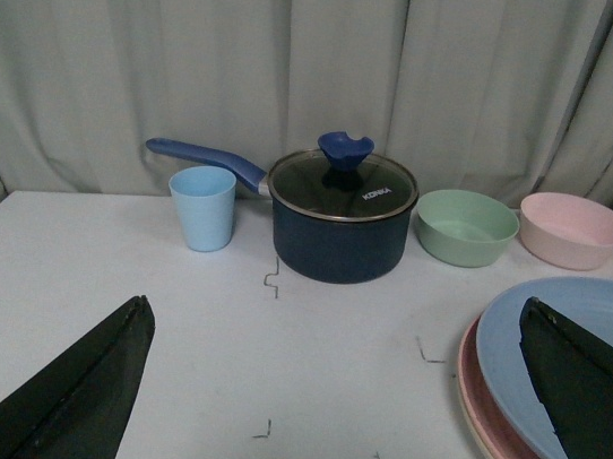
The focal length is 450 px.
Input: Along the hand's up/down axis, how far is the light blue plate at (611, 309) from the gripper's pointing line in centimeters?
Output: 22.6 down
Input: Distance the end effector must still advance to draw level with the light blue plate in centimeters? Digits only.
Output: 23.8
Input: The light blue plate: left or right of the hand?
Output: right
